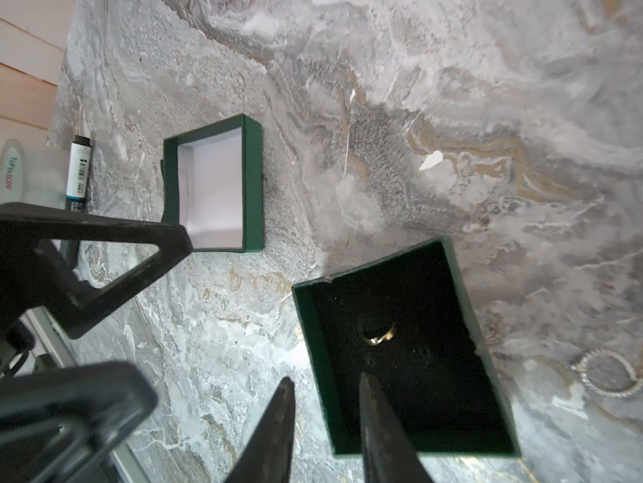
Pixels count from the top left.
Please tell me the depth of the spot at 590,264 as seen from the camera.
11.1 cm
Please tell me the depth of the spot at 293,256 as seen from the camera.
18.4 cm
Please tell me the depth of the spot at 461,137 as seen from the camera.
13.5 cm
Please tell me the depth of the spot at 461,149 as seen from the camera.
13.5 cm
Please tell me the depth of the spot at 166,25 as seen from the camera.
25.3 cm
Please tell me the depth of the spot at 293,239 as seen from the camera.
18.4 cm
